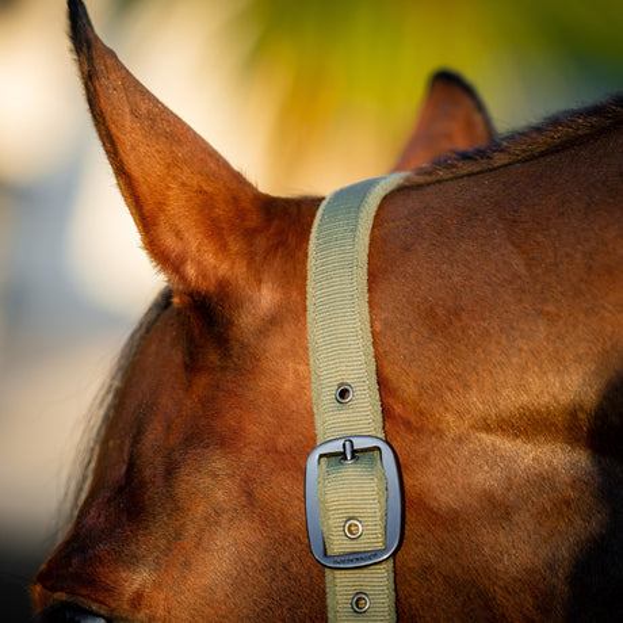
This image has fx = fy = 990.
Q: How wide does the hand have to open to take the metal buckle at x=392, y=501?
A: about 42 millimetres
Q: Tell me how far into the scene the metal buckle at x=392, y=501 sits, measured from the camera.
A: about 429 millimetres
